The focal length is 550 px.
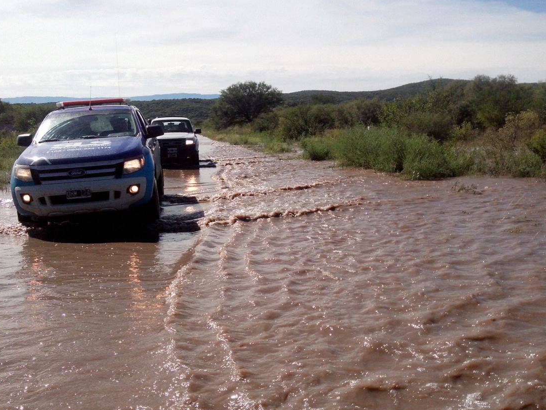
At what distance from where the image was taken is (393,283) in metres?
4.67

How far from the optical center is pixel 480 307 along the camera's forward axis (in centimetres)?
405

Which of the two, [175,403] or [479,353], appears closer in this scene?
[175,403]

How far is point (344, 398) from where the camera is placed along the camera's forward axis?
2821 mm

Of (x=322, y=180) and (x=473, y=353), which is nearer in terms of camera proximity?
(x=473, y=353)

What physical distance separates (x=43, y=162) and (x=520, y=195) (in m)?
7.12

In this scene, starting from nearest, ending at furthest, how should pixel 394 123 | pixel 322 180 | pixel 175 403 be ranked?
1. pixel 175 403
2. pixel 322 180
3. pixel 394 123

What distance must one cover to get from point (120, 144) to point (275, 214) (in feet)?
7.88

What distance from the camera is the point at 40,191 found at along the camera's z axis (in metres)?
6.45

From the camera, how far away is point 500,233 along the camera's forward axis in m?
6.39

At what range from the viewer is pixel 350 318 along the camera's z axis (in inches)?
155

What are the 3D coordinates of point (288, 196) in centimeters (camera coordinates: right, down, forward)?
(26, -14, 978)

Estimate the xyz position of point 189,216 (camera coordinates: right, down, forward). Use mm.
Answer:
(-1244, 172, 8251)

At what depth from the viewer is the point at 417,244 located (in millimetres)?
6011

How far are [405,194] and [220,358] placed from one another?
6.92 m

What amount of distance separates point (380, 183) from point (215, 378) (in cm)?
861

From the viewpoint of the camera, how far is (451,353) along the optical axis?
331 cm

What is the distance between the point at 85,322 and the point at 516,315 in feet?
10.0

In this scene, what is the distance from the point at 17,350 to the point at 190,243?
10.1ft

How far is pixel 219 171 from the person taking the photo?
1546cm

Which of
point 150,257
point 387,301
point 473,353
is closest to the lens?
point 473,353

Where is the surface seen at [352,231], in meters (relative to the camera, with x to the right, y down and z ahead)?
(0.97, 0.32, 6.81)

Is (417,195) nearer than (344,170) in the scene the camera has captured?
Yes
